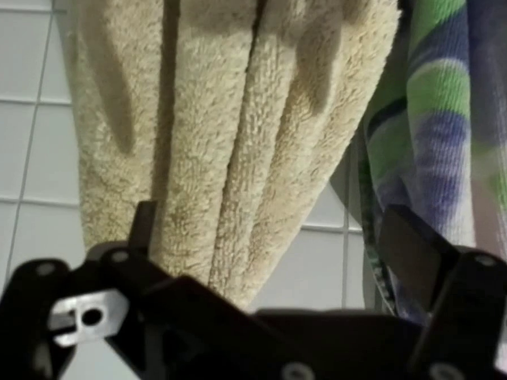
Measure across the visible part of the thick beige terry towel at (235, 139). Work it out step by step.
Actual span ~ 13.3 cm
Endpoints: (79, 139), (350, 139)
Span in pixels = 350 - 79 = 271 px
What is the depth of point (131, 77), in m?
0.182
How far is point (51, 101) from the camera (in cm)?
29.9
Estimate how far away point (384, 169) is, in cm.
20.6
